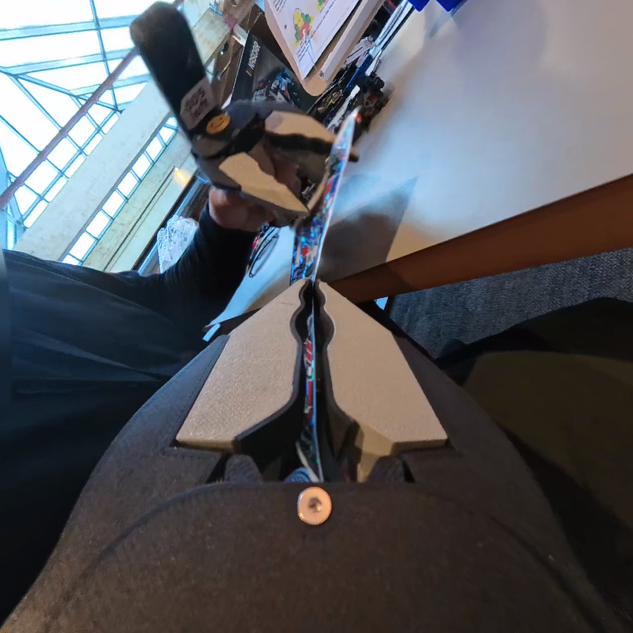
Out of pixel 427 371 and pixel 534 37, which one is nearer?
pixel 427 371

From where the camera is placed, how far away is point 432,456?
6.3 centimetres

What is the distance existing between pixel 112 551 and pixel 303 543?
30 mm

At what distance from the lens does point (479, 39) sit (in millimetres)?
201

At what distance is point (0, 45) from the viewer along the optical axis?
4302 millimetres

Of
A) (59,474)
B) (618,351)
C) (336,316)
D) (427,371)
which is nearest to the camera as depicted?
(427,371)

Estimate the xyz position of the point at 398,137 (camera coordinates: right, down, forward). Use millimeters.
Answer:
(72, -157, 246)

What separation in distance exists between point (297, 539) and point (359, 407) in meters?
0.03

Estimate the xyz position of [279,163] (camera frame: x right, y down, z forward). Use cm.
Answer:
(-3.6, -15.2, 27.8)

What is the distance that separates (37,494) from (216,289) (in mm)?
280

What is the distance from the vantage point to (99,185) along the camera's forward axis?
480.7 cm

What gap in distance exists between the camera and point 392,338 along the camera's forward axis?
0.10m

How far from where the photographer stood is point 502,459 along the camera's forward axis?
6.2cm

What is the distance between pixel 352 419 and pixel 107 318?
1.188 ft

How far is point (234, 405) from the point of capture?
7.2cm

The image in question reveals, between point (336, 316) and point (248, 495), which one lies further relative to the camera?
point (336, 316)

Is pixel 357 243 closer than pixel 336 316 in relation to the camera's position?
No

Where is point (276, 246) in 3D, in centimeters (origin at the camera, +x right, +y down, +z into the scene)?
(-7.0, -12.4, 49.3)

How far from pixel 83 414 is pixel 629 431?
355 mm

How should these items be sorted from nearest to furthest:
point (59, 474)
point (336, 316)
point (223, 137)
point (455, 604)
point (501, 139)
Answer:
1. point (455, 604)
2. point (336, 316)
3. point (501, 139)
4. point (59, 474)
5. point (223, 137)

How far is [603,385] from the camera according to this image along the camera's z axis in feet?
0.52

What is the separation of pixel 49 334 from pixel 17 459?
0.431ft

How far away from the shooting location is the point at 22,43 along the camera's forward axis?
4.46m
